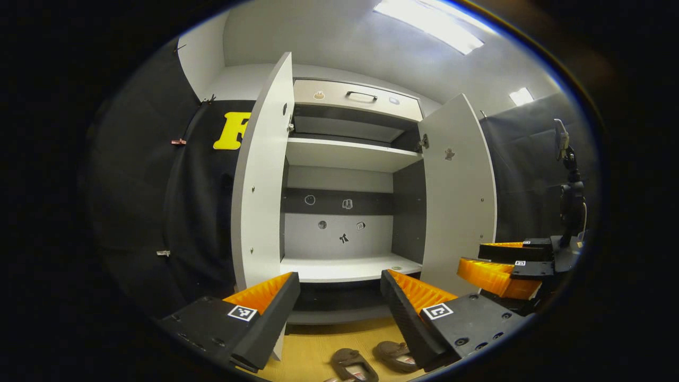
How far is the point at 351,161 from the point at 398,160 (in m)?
0.185

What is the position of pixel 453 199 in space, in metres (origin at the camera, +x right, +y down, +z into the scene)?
(0.324, 0.015, 0.399)

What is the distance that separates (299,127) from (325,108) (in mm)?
202

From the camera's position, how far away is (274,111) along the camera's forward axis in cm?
27.7

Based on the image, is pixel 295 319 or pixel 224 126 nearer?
pixel 295 319

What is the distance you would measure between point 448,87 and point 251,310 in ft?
8.415

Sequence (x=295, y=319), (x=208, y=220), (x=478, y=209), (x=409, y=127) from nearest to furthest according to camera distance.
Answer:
(x=478, y=209), (x=295, y=319), (x=409, y=127), (x=208, y=220)

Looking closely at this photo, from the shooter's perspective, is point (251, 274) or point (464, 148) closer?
point (251, 274)

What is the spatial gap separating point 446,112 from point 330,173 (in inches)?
21.76

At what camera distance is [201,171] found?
29.12 inches

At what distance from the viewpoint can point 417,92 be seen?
5.457 feet

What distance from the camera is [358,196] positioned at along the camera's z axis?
0.754 m

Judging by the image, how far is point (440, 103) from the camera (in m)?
1.671

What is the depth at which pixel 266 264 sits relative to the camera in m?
0.274

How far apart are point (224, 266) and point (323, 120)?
40.49 inches

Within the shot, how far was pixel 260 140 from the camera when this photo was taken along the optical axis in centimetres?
22.6

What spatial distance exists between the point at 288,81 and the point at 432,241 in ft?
2.168

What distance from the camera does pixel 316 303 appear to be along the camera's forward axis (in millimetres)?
509

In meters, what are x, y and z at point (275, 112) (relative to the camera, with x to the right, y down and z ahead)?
(-0.125, -0.187, 0.285)

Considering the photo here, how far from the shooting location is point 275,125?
30.3 centimetres

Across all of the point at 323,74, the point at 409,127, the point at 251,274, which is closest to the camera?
the point at 251,274

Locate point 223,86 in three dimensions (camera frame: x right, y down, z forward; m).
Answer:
(-0.905, -0.965, 0.819)
